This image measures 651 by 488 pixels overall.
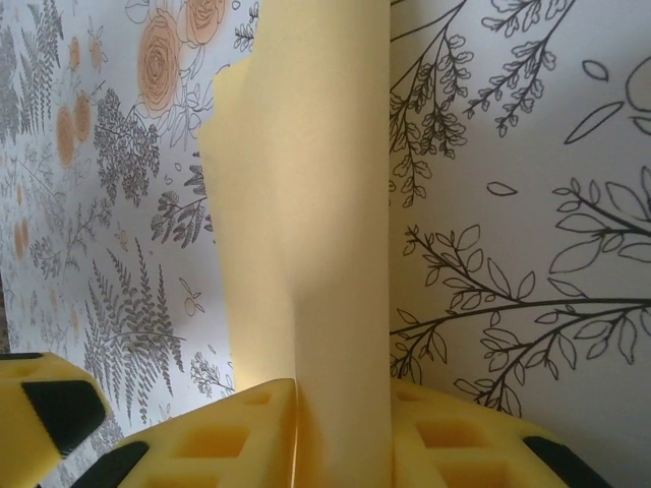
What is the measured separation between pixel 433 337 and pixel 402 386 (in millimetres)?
14

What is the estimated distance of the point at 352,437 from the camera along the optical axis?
7.2cm

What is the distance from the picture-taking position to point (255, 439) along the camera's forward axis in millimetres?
64

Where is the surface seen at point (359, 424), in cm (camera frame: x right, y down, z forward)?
(0.6, 3.3, 7.2)

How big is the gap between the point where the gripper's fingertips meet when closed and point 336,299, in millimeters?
28

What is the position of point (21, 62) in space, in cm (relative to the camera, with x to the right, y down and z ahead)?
(-26.3, -15.5, 33.7)

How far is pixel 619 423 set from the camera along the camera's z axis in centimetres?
6.6

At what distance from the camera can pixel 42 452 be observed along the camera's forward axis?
0.129m

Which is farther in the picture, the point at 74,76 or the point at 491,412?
the point at 74,76

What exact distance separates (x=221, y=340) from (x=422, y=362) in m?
0.087

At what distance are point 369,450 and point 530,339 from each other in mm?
37

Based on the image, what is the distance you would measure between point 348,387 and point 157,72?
15.8 centimetres

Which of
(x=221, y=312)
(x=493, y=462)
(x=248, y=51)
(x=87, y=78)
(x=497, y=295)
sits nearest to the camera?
(x=493, y=462)

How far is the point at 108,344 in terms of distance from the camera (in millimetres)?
242

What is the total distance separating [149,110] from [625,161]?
0.584ft

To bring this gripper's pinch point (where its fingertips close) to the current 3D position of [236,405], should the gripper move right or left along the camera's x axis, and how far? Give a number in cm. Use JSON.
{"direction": "left", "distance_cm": 1.9}

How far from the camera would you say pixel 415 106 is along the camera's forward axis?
0.087m

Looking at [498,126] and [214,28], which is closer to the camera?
[498,126]

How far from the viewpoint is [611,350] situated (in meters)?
0.066

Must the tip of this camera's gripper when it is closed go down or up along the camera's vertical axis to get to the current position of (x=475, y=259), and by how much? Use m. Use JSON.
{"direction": "up", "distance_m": 0.032}

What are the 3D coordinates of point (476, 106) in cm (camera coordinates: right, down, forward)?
(2.9, -2.7, 7.8)

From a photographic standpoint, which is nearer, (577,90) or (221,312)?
(577,90)

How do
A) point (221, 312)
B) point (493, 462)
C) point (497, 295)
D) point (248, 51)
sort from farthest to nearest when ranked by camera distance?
point (221, 312) > point (248, 51) > point (497, 295) > point (493, 462)

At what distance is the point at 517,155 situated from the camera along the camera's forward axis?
74mm

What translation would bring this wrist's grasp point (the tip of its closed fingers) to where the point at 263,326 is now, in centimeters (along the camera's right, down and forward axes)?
(-2.2, -0.9, 3.2)

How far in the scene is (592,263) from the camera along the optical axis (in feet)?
0.220

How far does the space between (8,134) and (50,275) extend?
18.0cm
